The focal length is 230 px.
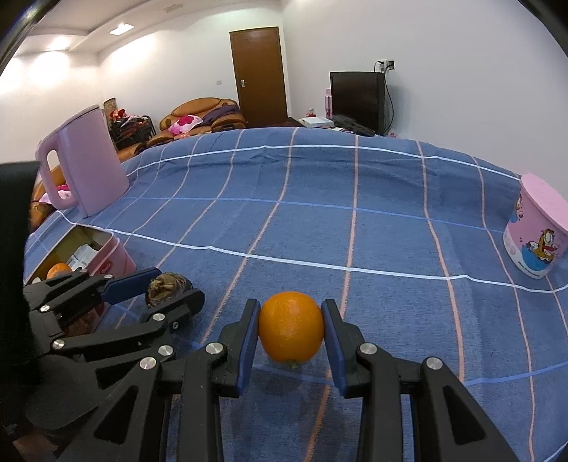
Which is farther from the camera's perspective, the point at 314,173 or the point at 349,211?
the point at 314,173

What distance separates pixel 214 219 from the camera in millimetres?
254

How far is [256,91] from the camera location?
3552 millimetres

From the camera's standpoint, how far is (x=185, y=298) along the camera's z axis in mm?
133

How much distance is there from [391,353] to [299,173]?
0.23 metres

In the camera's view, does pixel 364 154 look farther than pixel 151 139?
No

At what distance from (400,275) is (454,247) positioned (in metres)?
0.08

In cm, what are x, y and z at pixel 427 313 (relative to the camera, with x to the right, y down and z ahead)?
(10.3, 5.7, 13.0)

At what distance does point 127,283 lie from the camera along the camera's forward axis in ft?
0.44

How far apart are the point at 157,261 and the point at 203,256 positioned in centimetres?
5.5

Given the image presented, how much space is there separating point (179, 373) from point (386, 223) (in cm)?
22.1

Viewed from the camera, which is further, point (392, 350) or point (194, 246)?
point (194, 246)

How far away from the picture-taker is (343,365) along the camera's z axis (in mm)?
66

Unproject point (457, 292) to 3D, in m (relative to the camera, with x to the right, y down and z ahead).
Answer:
(0.138, 0.046, 0.135)

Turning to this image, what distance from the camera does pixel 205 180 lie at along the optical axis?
32.6cm

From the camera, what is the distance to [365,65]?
1.36 m

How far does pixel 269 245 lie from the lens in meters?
0.21

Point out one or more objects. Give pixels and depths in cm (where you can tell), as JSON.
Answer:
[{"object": "blue checked cloth", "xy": [323, 215], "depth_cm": 23.9}, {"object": "mangosteen", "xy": [169, 286], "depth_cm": 13.9}, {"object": "pink kettle", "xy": [84, 160]}, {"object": "pink cartoon cup", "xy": [538, 236]}]
